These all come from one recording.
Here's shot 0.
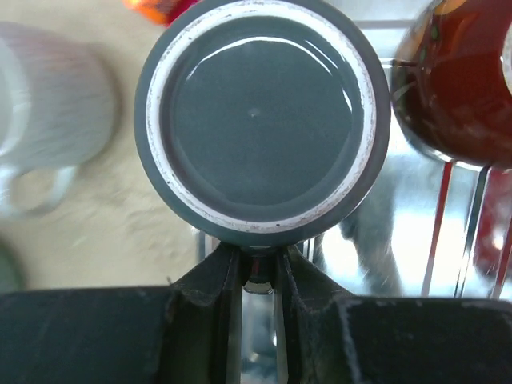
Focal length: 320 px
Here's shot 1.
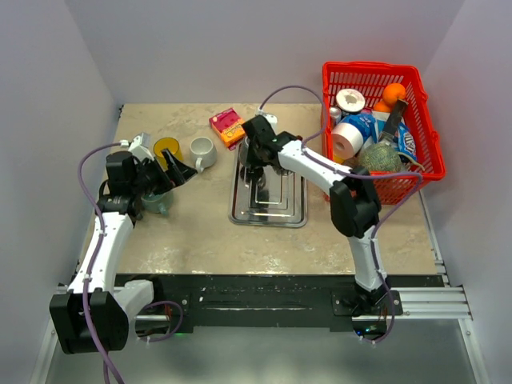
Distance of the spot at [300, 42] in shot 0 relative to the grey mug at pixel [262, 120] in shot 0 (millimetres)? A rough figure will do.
26 millimetres
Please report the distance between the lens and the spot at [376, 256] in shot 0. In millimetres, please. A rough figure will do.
228 millimetres
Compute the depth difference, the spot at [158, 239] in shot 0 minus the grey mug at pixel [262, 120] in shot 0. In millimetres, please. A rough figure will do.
172 millimetres
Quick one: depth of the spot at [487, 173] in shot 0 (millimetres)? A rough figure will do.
200 millimetres
